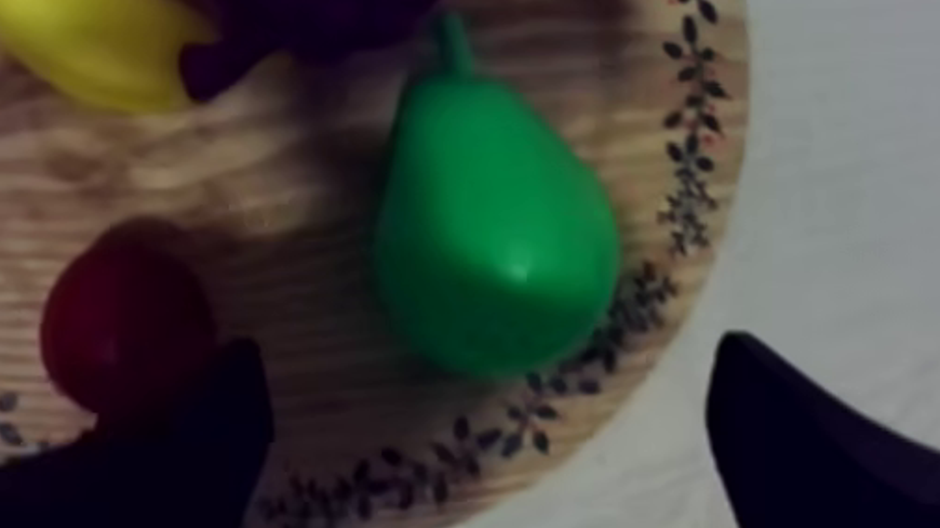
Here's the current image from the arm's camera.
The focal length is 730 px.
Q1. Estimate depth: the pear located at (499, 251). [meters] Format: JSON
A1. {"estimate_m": 0.161}

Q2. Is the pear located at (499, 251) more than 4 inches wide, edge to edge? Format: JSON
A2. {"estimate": false}

